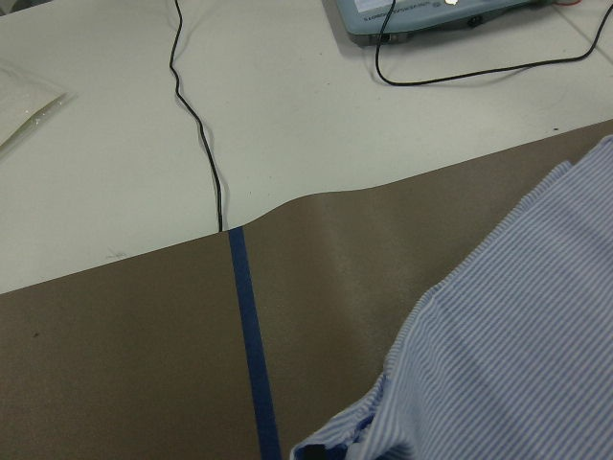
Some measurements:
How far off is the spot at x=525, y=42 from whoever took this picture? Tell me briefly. The depth at the spot at x=525, y=42 is 55.0 centimeters.
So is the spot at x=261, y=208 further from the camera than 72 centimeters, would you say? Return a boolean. False
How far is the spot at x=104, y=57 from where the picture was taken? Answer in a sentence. In camera coordinates, the spot at x=104, y=57 has a depth of 68.1 centimeters.
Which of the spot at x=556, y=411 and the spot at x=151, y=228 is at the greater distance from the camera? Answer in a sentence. Of the spot at x=556, y=411 and the spot at x=151, y=228, the one farther from the camera is the spot at x=151, y=228.
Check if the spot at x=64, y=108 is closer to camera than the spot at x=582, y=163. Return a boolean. False
